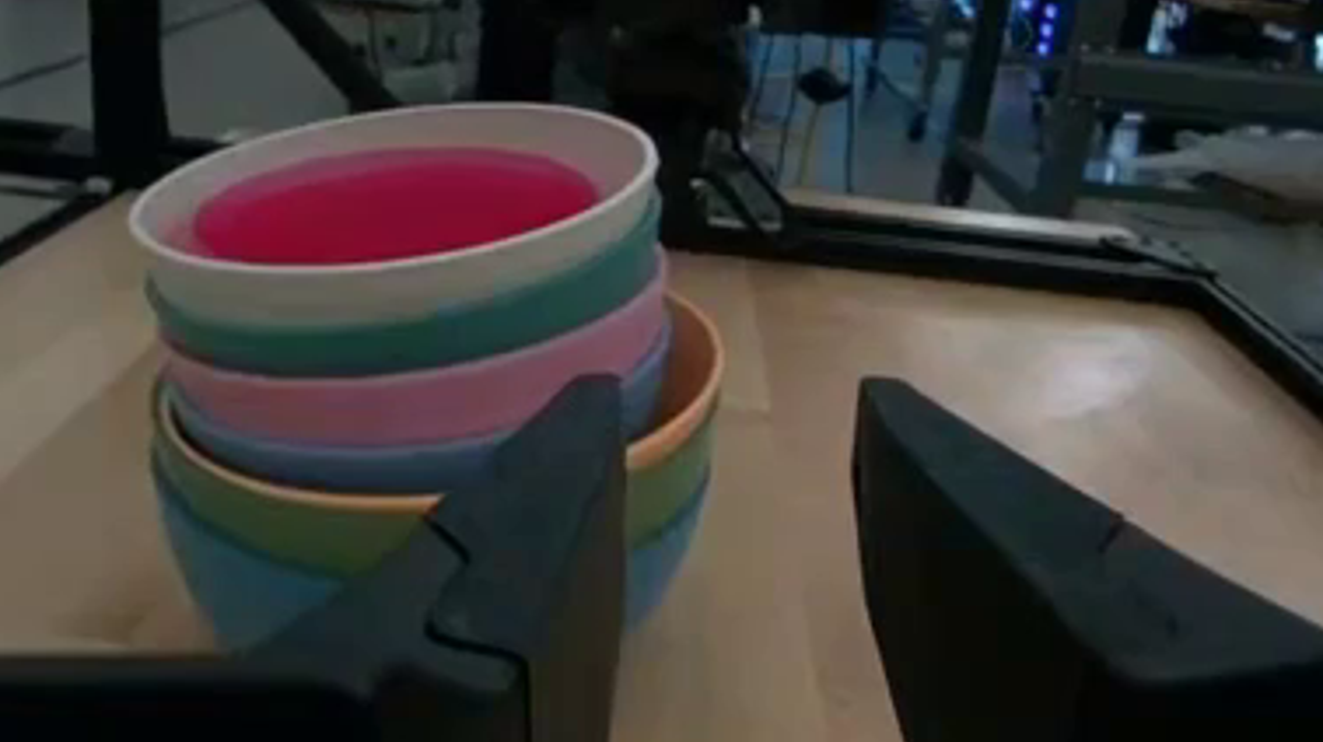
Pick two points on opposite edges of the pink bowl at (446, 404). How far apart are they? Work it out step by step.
Physical span ≈ 12.2 cm
Edge pixels: (208, 412), (660, 332)
Span in pixels = √((660 − 208)² + (412 − 332)²) = 459 px
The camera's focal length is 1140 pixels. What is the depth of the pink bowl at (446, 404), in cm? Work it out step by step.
Depth = focal length × physical span / span in pixels = 1140 × 12.2 / 459 = 30.3 cm
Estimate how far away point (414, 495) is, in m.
0.285
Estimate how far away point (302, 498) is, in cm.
27.9
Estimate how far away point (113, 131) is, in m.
0.777
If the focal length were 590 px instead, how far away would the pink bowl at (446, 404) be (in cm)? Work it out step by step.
Depth = focal length × physical span / span in pixels = 590 × 12.2 / 459 = 15.7 cm
